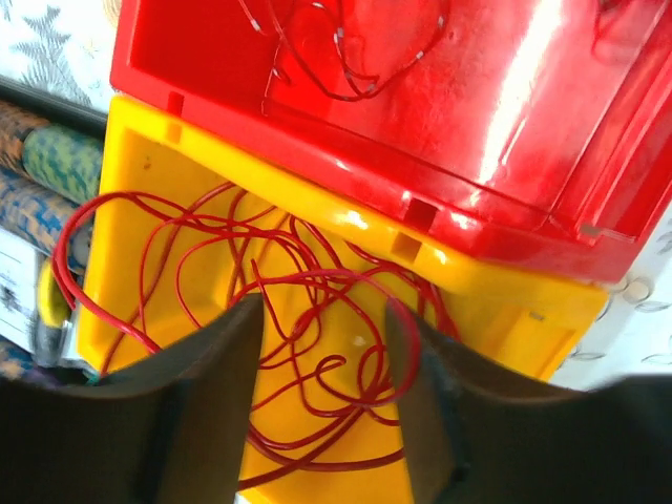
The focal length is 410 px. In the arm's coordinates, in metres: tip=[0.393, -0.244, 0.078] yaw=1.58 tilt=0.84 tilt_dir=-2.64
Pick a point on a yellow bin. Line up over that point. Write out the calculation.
Yellow bin: at (523, 319)
Spot straight below the gripper: (375, 278)
Error right in the image ≈ 0.066 m
Error up in the image ≈ 0.001 m
Image right, in the arm's axes = (cos(yaw), sin(yaw)) = (cos(1.58), sin(1.58)) = (-0.009, 1.000)
Image up, in the arm's axes = (-sin(yaw), cos(yaw)) = (-1.000, -0.009)
Move = error right * image right + error up * image up = 0.066 * (-0.009, 1.000) + 0.001 * (-1.000, -0.009) = (-0.002, 0.066) m
New position = tip + move = (0.393, -0.244) + (-0.002, 0.066) = (0.391, -0.178) m
Distance to move = sqrt((-0.002)^2 + 0.066^2) = 0.066 m
Already lined up (within 0.02 m)? 0.066 >= 0.02, so no
